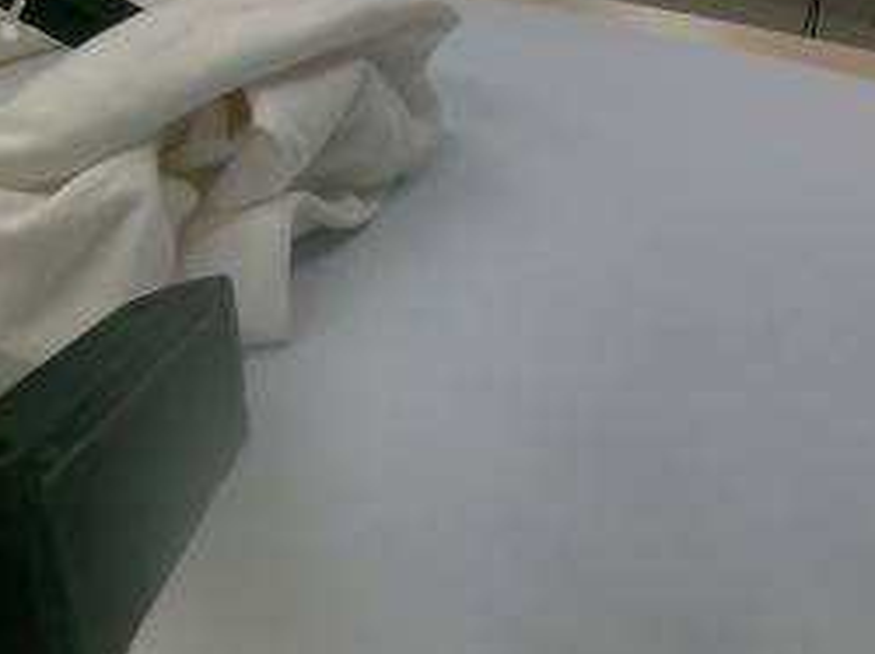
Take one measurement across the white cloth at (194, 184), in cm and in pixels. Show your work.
Physical span ≈ 9.2 cm
Edges: (92, 39), (289, 319)
Apparent span = √((289 − 92)² + (319 − 39)²) = 342 px
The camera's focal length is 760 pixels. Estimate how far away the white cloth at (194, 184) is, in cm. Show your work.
Distance = focal length × physical span ÷ apparent span = 760 × 9.2 ÷ 342 = 20.4 cm
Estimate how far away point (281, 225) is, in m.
0.224
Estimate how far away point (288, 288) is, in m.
0.226
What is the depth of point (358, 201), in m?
0.274
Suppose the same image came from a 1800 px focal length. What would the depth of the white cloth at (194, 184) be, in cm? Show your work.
Distance = focal length × physical span ÷ apparent span = 1800 × 9.2 ÷ 342 = 48.4 cm
